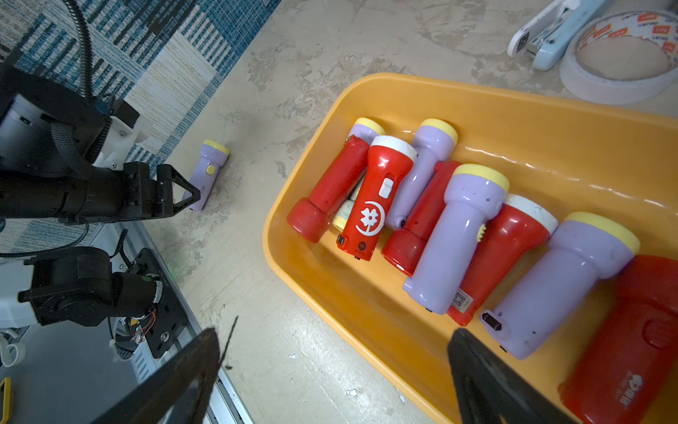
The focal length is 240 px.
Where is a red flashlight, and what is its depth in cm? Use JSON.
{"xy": [392, 156], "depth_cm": 23.4}
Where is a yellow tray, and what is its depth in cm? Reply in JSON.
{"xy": [582, 156], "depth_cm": 21.5}
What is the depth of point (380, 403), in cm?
24.1
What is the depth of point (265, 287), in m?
0.341
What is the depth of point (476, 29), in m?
0.337
